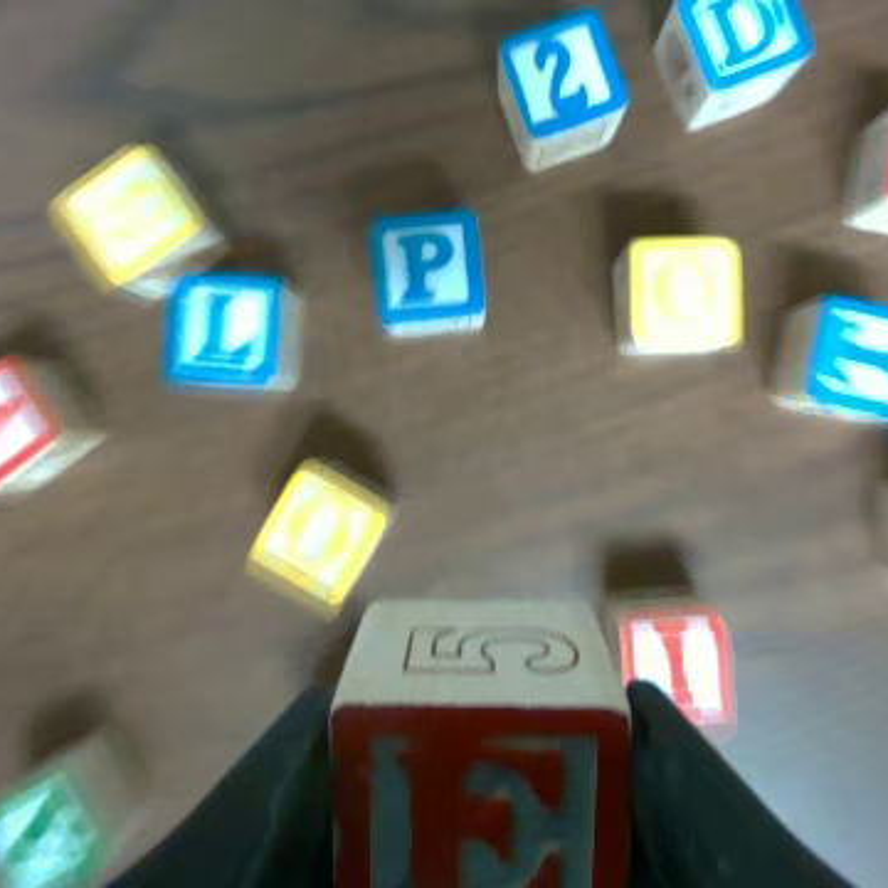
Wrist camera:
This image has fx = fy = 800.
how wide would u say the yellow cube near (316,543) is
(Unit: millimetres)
30 millimetres

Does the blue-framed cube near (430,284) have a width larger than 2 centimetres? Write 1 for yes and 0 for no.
1

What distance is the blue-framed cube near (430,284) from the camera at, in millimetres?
224 millimetres

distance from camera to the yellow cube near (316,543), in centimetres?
22.6 centimetres

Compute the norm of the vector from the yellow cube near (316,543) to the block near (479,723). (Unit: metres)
0.157 metres

